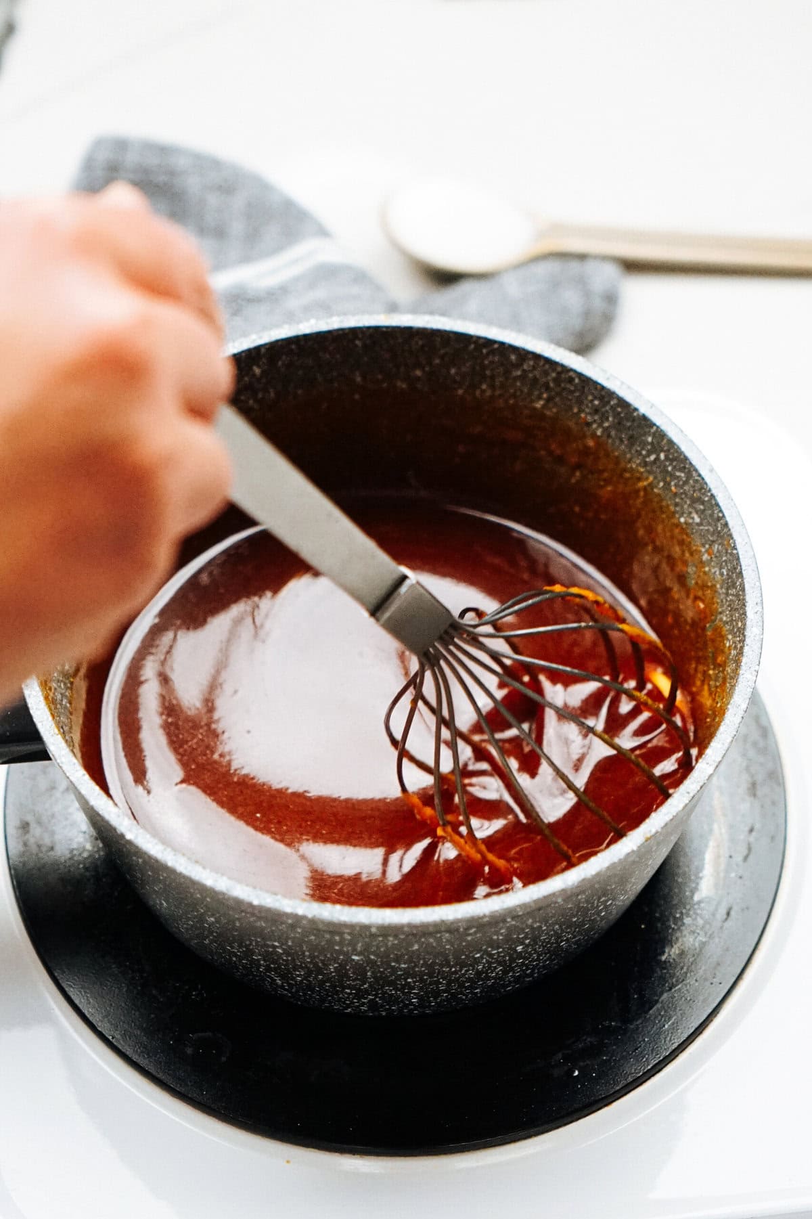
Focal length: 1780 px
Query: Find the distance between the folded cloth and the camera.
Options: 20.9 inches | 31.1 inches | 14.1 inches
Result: 20.9 inches
